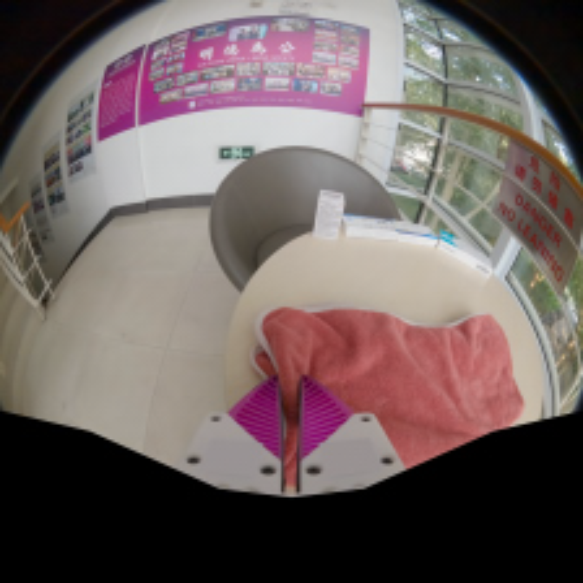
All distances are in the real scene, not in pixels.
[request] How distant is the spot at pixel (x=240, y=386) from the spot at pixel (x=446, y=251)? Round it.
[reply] roughly 47 centimetres
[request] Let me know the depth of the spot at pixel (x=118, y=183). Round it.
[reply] 181 centimetres.
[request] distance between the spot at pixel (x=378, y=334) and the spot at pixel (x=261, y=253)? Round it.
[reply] Around 70 centimetres, point to point.
